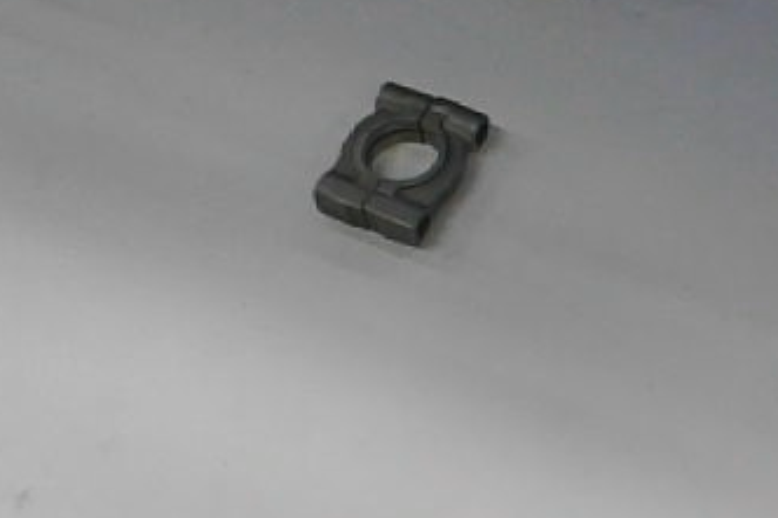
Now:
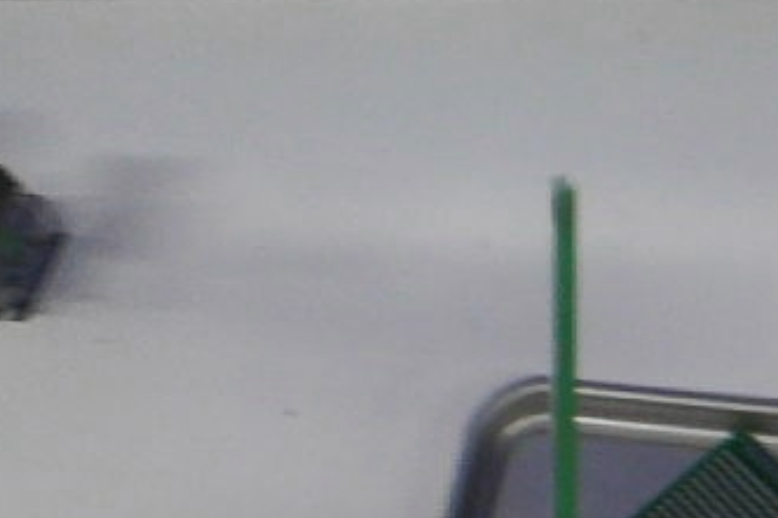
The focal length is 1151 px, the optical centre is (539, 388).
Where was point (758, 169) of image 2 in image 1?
out of view
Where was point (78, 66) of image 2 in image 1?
out of view
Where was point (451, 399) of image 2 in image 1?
out of view
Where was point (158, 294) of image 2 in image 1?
out of view
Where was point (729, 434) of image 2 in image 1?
out of view
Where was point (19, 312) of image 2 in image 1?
out of view
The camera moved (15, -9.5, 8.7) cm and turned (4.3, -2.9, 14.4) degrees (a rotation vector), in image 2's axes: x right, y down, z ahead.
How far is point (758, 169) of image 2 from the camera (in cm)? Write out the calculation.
In image 1: out of view, so can't triangulate
Depth by eye ≈ 31.3 cm
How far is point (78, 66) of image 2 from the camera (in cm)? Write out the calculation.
In image 1: out of view, so can't triangulate
Depth by eye ≈ 38.6 cm
